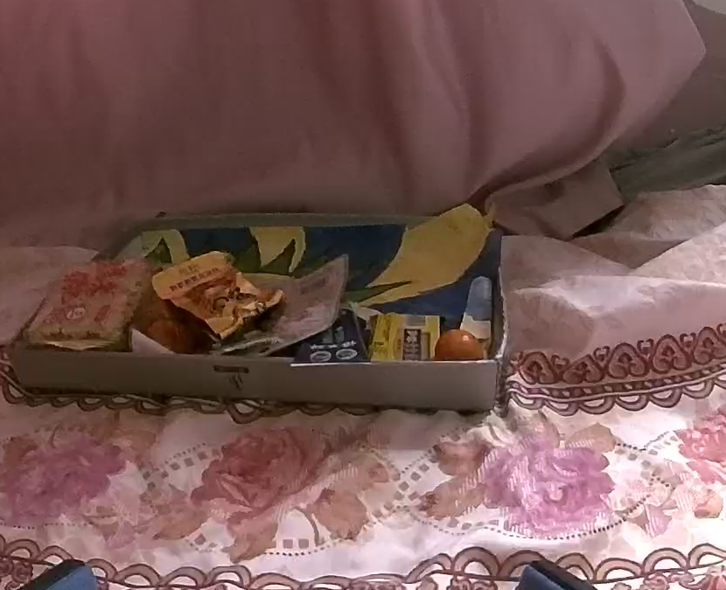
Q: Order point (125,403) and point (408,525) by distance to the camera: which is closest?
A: point (408,525)
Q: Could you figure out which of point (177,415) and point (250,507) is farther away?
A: point (177,415)
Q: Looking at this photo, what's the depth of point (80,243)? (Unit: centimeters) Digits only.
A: 64.4
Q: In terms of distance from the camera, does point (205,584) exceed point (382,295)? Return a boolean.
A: False
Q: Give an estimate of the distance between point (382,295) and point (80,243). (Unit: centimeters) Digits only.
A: 33.5
